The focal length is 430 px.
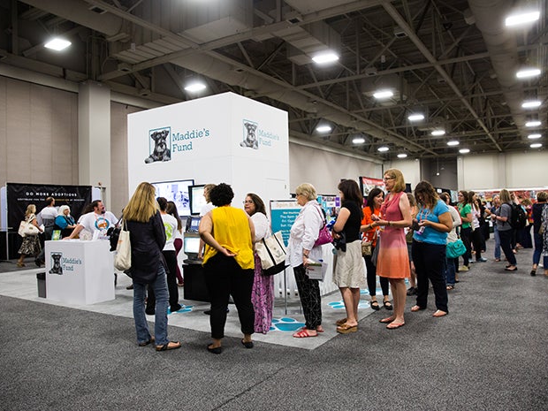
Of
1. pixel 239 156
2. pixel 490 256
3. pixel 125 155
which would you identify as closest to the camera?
pixel 239 156

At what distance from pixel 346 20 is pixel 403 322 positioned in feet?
27.5

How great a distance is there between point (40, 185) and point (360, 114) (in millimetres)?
11886

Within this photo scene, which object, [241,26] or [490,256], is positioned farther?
[490,256]

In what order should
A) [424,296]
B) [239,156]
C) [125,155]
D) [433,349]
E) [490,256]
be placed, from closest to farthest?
[433,349] < [424,296] < [239,156] < [490,256] < [125,155]

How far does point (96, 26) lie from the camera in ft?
29.4

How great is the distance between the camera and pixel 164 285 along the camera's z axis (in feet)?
12.1

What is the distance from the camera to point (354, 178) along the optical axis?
2527 cm

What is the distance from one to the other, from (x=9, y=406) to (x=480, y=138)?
23917mm

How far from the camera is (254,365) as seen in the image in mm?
3172

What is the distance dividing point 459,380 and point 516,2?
6.71 meters

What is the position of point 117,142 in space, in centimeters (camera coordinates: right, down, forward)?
(-464, -186, 1290)

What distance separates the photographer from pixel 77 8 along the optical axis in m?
8.40

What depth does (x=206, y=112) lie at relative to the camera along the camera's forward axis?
23.0ft

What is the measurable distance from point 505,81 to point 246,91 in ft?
24.3

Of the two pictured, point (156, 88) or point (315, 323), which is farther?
point (156, 88)

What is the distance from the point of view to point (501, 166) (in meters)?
25.5

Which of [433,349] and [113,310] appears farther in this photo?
[113,310]

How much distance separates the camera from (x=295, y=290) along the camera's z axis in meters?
5.67

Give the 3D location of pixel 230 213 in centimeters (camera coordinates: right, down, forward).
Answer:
(-35, 6, 352)

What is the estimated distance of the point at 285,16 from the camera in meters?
7.90

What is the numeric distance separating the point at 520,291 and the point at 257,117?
15.5ft

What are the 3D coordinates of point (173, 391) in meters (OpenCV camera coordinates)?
(-0.63, 1.18, 2.74)
